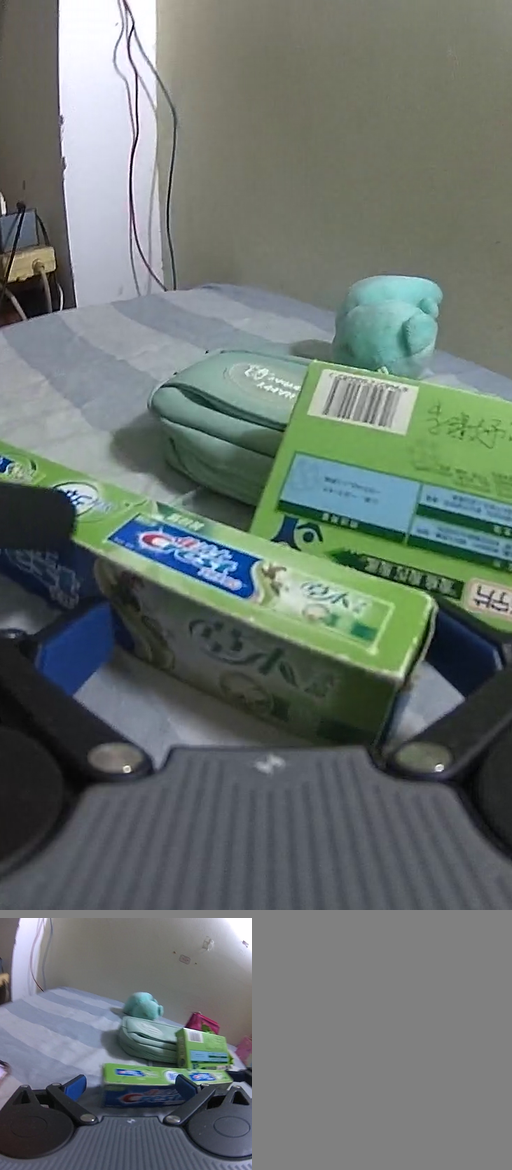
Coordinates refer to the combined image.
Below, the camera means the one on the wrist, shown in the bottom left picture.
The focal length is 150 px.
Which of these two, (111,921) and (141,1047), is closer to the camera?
(141,1047)

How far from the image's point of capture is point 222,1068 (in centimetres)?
23.7

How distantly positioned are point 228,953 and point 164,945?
8.96 inches

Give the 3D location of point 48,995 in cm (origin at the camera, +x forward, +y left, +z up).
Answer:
(38.7, 24.2, 14.9)

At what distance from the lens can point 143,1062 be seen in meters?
0.241

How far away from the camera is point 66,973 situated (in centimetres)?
48.3

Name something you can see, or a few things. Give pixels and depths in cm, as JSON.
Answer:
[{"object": "striped bedsheet", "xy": [46, 1034], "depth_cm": 23.5}]

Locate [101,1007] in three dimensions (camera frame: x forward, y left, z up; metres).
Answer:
(0.407, 0.070, 0.106)

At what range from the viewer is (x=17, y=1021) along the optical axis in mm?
239

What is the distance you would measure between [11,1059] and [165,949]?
48.8 centimetres

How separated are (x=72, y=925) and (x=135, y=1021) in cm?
47.2

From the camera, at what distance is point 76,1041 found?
0.242m

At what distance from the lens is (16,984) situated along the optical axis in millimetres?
421

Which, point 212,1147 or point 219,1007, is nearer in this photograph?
point 212,1147

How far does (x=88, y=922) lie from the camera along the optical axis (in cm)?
36.9

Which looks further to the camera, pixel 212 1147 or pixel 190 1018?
pixel 190 1018

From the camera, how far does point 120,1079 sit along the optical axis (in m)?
0.138

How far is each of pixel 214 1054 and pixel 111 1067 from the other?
20.2cm
